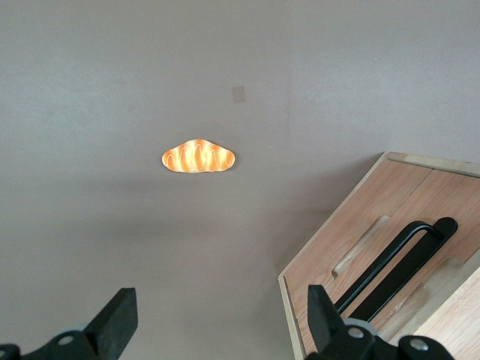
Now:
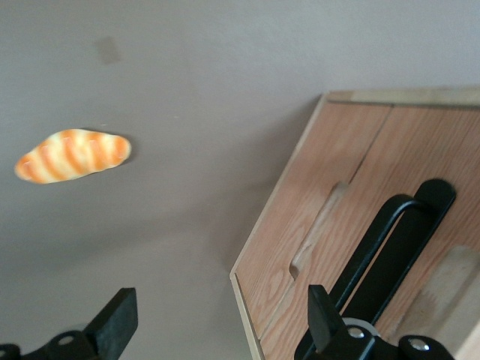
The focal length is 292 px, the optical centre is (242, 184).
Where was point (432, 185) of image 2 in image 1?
[444, 220]
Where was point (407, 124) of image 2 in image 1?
[439, 182]
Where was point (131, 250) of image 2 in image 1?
[212, 235]
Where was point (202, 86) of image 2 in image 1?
[295, 129]
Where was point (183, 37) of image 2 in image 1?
[290, 95]
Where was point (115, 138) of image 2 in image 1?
[228, 151]
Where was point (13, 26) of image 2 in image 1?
[189, 72]
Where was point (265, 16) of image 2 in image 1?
[351, 90]
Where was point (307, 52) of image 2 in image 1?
[378, 120]
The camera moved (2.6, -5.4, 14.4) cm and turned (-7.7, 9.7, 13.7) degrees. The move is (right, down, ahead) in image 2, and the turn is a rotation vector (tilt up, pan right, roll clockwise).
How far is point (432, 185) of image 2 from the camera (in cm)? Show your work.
In image 1: (444, 220)
Lens distortion: small
Without the rotation = (444, 220) rotated by (7.7, -9.7, -13.7) degrees = (377, 141)
Disparity in x = 377 - 432 = -55 px
Pixels from centre = 377 - 242 = 135 px
Depth = (focal length * move right - pixels from centre * move ahead) / disparity = (292 * 2.6 - 135 * 14.4) / (-55) = (759.2 - 1944) / (-55) = -1184.8 / (-55) = 21.5 cm
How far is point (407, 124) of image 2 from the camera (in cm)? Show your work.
In image 1: (439, 182)
Lens distortion: small
Without the rotation = (439, 182) rotated by (7.7, -9.7, -13.7) degrees = (367, 107)
Disparity in x = 367 - 407 = -40 px
Pixels from centre = 367 - 242 = 125 px
Depth = (focal length * move right - pixels from centre * move ahead) / disparity = (292 * 2.6 - 125 * 14.4) / (-40) = (759.2 - 1800) / (-40) = -1040.8 / (-40) = 26.0 cm
